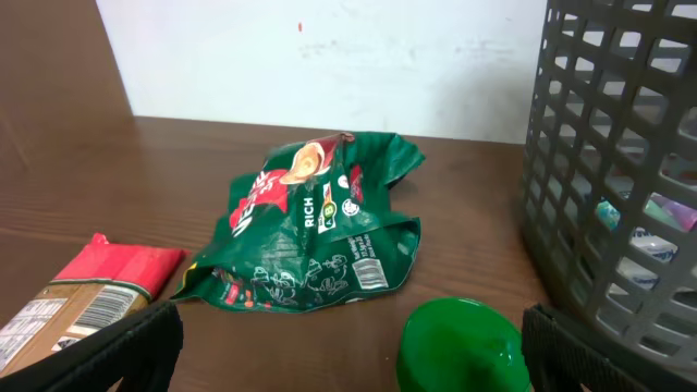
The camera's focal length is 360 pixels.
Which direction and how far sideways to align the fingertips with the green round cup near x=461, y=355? Seen from the wrist camera, the green round cup near x=461, y=355 is offset from the fingertips by 57 mm right.
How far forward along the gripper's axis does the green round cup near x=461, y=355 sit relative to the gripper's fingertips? Measured along the approach axis, the fingertips are short of the green round cup near x=461, y=355 by 55 mm.
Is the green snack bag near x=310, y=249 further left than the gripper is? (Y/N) Y.
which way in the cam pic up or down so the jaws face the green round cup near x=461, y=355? In the camera picture, the vertical way to aim at the green round cup near x=461, y=355 is down.
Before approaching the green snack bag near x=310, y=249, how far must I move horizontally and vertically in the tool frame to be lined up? Aligning the claw with the green snack bag near x=310, y=249 in the tool frame takes 30 mm left and 84 mm down.
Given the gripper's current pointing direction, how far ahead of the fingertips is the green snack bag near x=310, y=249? Only counting the approach direction, the green snack bag near x=310, y=249 is forward of the fingertip plane by 155 mm.
